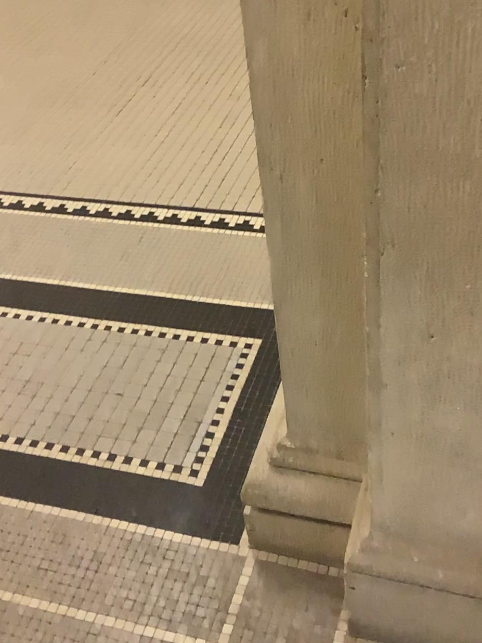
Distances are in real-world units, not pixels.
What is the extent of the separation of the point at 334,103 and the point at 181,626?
3.32 feet

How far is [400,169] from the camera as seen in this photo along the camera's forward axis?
0.91 m

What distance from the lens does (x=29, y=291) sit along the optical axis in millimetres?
2415

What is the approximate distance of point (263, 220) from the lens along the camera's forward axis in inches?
50.0

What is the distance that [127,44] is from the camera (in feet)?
12.3

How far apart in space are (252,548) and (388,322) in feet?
2.49

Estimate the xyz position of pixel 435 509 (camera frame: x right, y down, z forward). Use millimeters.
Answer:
(297, 286, 1283)

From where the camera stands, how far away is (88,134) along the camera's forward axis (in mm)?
3109

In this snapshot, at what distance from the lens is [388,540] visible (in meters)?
1.36

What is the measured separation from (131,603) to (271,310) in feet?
2.11

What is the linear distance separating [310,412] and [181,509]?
18.1 inches

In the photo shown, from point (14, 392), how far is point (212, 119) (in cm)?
145

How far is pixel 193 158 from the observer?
2.88m

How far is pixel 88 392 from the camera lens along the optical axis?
6.80 feet

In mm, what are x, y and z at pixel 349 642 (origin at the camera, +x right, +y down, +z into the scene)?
(196, 576, 1527)

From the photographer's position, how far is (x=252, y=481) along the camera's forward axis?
1.57 metres

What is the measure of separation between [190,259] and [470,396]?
143cm

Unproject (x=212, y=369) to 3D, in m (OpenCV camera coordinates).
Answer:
(-0.07, 0.12, 2.08)
